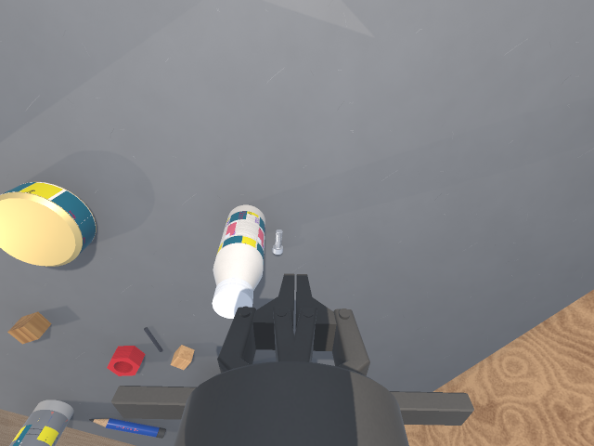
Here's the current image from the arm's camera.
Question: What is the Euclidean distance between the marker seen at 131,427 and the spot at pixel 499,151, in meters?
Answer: Approximately 0.682m.

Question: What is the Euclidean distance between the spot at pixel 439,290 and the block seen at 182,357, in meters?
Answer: Approximately 0.370m.

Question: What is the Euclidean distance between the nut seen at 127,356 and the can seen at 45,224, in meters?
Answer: Approximately 0.219m.

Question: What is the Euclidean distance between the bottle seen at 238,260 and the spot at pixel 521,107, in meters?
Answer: Approximately 0.312m.

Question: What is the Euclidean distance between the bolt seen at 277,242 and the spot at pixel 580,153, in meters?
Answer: Approximately 0.347m.

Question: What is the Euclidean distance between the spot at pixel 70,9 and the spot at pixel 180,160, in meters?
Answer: Approximately 0.138m.

